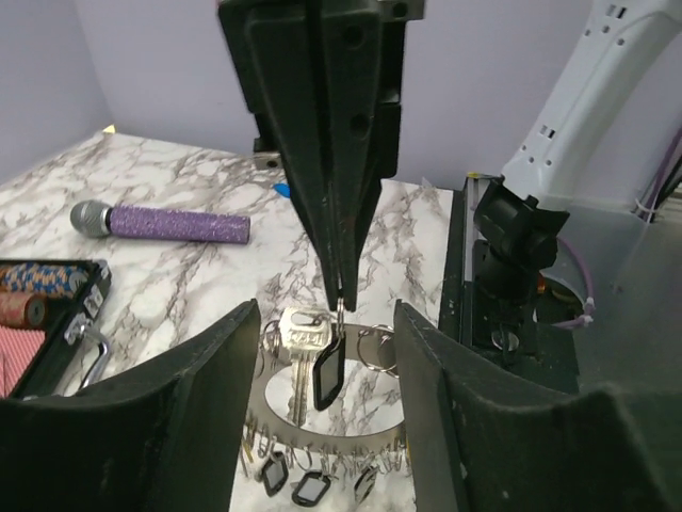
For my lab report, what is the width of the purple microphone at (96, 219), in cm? My estimate is 4.1 cm.
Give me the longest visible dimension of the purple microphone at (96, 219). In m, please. Maybe 0.236 m.
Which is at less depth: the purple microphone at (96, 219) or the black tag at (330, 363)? The black tag is in front.
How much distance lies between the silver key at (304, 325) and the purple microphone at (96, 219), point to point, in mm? Looks like 479 mm.
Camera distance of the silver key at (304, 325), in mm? Close to 197 mm.
